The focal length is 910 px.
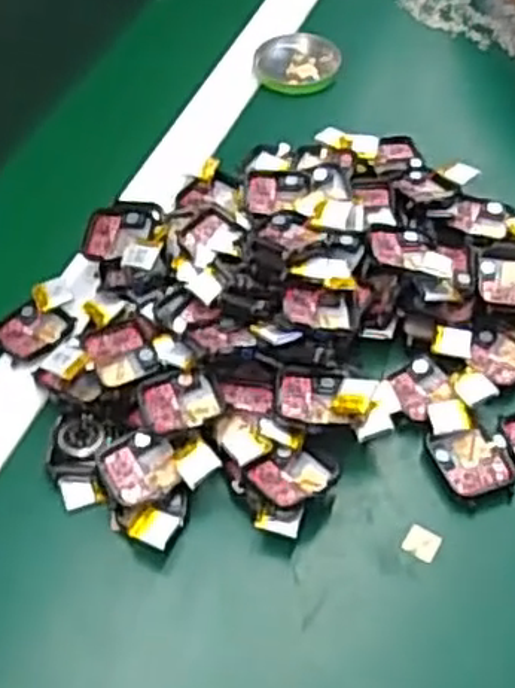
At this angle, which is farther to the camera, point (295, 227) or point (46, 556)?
point (295, 227)

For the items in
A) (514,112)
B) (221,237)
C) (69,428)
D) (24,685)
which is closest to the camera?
(24,685)

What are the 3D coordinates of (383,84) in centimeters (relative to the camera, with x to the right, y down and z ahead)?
(9.7, -20.0, 70.1)

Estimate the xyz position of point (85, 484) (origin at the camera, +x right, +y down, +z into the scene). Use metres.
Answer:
(-0.090, 0.074, 0.473)

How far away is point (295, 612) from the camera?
0.438 meters

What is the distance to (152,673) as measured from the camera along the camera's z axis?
0.424 meters

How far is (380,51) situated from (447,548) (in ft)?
1.408

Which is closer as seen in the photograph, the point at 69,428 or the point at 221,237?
the point at 69,428

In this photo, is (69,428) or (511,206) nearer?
(69,428)

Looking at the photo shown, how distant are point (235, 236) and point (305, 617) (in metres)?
0.225

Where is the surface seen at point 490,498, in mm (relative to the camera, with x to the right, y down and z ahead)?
(119, 79, 474)

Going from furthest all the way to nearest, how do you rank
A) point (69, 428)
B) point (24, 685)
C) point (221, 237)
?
point (221, 237) → point (69, 428) → point (24, 685)

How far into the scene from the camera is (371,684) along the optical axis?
1.374 ft

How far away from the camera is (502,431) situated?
1.608 feet

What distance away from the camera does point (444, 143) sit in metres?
0.655

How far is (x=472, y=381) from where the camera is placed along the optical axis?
0.504m

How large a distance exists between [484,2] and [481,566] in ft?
1.721

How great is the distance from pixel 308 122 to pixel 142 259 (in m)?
0.209

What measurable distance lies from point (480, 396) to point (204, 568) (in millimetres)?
175

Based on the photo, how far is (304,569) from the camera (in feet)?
1.477

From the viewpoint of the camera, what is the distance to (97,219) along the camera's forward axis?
559mm

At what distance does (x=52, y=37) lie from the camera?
58.06 inches

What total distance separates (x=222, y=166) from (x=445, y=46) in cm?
23.6
